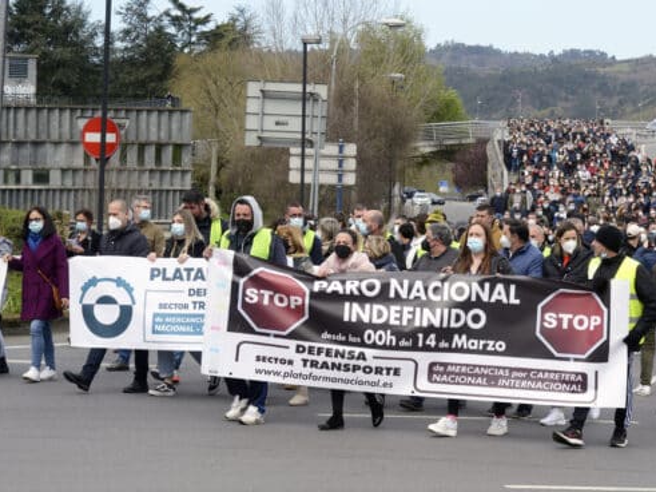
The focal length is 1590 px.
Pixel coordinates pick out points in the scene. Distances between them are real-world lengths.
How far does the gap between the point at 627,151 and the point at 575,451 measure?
224 ft

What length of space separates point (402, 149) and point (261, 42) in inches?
763

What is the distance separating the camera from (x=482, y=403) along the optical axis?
16.0m

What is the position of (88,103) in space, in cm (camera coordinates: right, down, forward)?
(-921, -548, 6138)

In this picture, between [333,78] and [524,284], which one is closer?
[524,284]

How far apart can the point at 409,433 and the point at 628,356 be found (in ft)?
6.43

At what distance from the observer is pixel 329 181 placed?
132 ft

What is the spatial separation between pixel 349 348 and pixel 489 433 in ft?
4.64

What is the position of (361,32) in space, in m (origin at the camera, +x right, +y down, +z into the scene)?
(1.57, -10.03, 74.80)

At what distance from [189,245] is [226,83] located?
64.9 m

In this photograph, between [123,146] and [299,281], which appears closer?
[299,281]

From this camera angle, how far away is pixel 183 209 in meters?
16.0

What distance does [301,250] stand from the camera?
15.5 m

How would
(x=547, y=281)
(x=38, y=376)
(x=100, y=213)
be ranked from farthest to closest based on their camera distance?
(x=100, y=213), (x=38, y=376), (x=547, y=281)

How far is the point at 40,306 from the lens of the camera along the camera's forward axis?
1600 centimetres

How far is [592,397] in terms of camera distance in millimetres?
13205

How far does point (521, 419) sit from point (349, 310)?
2.31 meters

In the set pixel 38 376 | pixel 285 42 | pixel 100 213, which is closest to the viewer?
pixel 38 376

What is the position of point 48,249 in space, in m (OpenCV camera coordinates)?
(-2.83, 0.03, 16.17)

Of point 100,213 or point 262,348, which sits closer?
point 262,348

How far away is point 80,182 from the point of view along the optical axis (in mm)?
52869

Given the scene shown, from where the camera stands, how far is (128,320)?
15.8 m

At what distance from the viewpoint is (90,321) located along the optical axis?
1582 centimetres
